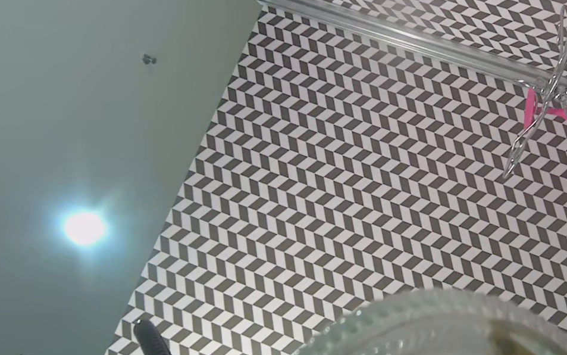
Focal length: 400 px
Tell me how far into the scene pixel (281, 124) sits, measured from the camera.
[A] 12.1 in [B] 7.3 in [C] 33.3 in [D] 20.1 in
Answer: C
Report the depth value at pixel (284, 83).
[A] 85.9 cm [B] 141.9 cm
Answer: A
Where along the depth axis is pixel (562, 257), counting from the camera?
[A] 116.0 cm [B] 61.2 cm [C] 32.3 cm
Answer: B
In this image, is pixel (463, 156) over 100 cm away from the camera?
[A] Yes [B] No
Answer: B
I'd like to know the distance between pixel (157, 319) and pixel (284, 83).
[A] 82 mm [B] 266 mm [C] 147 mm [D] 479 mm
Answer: D
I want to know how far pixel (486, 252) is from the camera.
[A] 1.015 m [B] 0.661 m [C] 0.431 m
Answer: B
